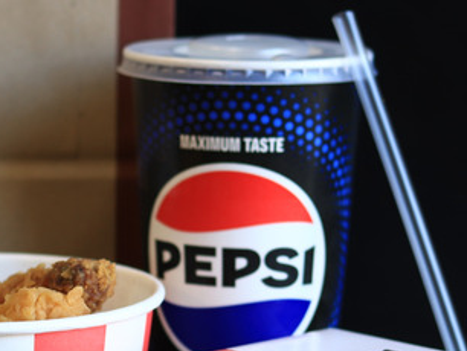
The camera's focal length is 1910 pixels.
Operator: how wide would u say the pepsi cup at (244, 185) is
Measure in mm.
Robot: I'd say 83 mm.
Operator: What length does the cup lid at (238, 61) have? Measure in mm.
Robot: Approximately 90 mm.
Operator: Along the viewing direction, how far away is the pepsi cup at (244, 185)? Measure in mm.
Robot: Maybe 761 mm.
